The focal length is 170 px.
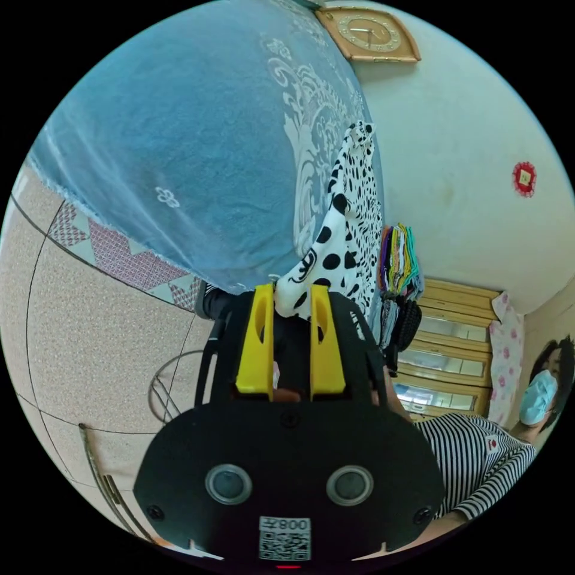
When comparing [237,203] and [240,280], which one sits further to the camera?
[240,280]

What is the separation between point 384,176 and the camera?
3.041 feet

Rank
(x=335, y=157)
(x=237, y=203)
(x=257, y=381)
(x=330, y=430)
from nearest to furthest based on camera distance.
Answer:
(x=330, y=430) → (x=257, y=381) → (x=237, y=203) → (x=335, y=157)

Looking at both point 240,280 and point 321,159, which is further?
point 240,280

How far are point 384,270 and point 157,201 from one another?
128.4 cm

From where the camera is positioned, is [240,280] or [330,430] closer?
[330,430]

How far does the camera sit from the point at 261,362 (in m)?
0.071

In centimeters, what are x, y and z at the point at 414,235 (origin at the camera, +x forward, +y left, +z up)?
(132.5, -122.0, 55.2)

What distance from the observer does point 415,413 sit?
132.4cm

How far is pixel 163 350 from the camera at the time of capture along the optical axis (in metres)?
0.576

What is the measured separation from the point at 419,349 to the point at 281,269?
2.194m

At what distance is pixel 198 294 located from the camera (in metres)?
0.669

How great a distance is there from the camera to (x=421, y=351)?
1563 millimetres

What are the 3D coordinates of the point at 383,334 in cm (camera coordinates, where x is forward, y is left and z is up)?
(132.0, -82.3, -37.0)

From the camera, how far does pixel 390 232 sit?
1.149 m

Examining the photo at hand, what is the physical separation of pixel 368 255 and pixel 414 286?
51.52 inches

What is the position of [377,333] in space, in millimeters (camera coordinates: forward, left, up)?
(1317, -758, -354)

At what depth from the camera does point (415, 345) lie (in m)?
1.624

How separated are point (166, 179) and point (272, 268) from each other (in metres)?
0.146

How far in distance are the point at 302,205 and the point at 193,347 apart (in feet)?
2.642

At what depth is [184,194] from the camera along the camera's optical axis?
10.1 centimetres

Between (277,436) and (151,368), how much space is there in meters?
0.810

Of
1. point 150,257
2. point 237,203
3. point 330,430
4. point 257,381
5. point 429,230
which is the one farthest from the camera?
point 429,230
